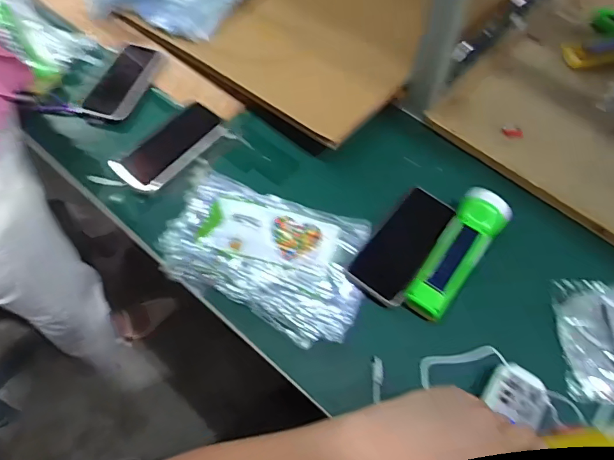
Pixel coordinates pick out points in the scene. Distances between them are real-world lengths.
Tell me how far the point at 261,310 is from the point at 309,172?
21.7 centimetres

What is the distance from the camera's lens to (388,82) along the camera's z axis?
0.63 metres

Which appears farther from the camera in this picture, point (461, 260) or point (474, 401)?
point (461, 260)

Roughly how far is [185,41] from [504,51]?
50.4 centimetres

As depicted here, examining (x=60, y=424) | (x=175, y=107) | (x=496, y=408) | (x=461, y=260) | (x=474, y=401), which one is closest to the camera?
(x=474, y=401)

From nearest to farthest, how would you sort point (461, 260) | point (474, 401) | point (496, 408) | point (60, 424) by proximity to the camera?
point (474, 401) < point (496, 408) < point (461, 260) < point (60, 424)

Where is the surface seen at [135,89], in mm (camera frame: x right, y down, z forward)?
(-252, -207, 694)

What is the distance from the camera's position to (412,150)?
2.095 feet

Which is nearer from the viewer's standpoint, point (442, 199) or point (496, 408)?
point (496, 408)

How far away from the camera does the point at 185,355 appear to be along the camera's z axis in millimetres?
1174

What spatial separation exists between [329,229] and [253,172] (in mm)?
136

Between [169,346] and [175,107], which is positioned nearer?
[175,107]

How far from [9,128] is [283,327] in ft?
1.45

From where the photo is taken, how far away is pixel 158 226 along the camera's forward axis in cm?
59.4

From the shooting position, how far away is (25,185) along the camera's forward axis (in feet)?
2.19

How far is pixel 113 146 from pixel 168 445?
83.3 cm

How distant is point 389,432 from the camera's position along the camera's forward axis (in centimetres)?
36.5

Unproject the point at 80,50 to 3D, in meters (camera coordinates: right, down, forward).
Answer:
(-0.330, -0.263, 0.691)

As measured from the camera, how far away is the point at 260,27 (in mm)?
722

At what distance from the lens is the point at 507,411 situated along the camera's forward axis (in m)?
0.46

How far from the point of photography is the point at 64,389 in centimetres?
120.4

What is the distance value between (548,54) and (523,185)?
28.6 cm

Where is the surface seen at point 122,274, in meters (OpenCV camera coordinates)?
(-0.496, 0.119, 1.272)
